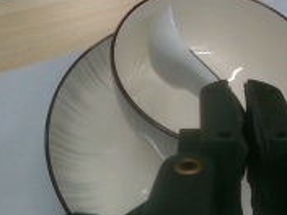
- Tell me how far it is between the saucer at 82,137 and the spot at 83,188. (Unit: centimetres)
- 3.2 centimetres
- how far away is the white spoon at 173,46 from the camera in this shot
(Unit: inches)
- 7.5 inches
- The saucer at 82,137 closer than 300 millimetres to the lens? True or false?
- True
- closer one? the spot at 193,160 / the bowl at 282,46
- The spot at 193,160
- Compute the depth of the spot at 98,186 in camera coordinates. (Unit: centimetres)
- 20.5 centimetres
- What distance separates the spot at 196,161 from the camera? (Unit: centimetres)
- 7.2 centimetres
